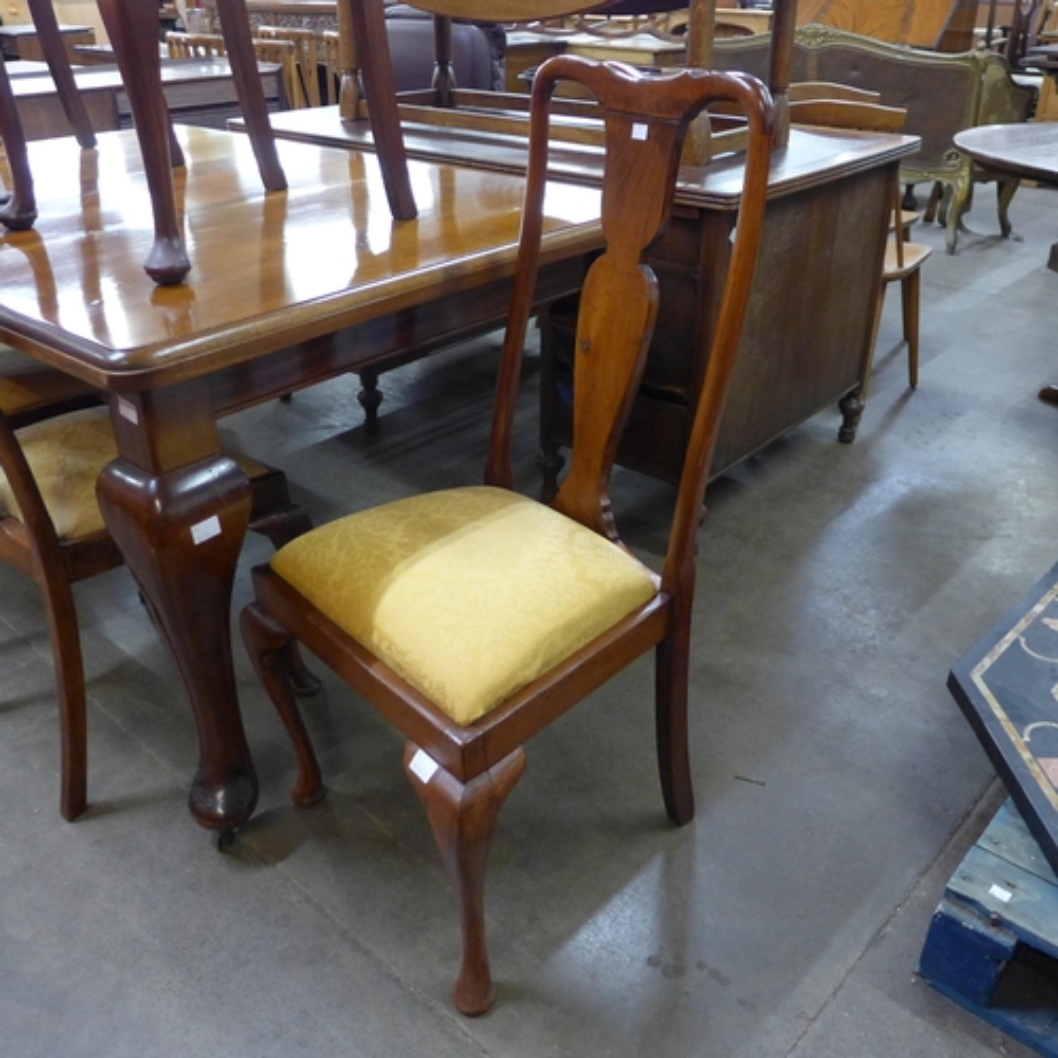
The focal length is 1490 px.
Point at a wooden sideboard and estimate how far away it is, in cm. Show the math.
Pixel: (781, 305)
Opposite edges: (280, 134), (870, 318)
Apparent size = sqrt((870 - 280)^2 + (318 - 134)^2) = 618 px
Physical size ≈ 122.3 cm
Depth = focal length * physical size / apparent size = 1490 * 122.3 / 618 = 294.9 cm
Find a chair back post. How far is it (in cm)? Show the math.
Pixel: (623, 267)
Opposite edges: (589, 525), (661, 77)
Apparent size = sqrt((661 - 589)^2 + (525 - 77)^2) = 454 px
Physical size ≈ 60.5 cm
Depth = focal length * physical size / apparent size = 1490 * 60.5 / 454 = 198.6 cm
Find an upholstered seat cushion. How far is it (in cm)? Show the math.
Pixel: (466, 589)
Opposite edges: (271, 563), (644, 602)
Apparent size = sqrt((644 - 271)^2 + (602 - 563)^2) = 375 px
Physical size ≈ 48.8 cm
Depth = focal length * physical size / apparent size = 1490 * 48.8 / 375 = 193.9 cm
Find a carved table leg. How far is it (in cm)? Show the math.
Pixel: (187, 578)
Opposite edges: (149, 396), (233, 824)
Apparent size = sqrt((233 - 149)^2 + (824 - 396)^2) = 436 px
Physical size ≈ 55.6 cm
Depth = focal length * physical size / apparent size = 1490 * 55.6 / 436 = 190.0 cm
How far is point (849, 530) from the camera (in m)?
3.053
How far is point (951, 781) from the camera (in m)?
2.323
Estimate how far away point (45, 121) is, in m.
3.893
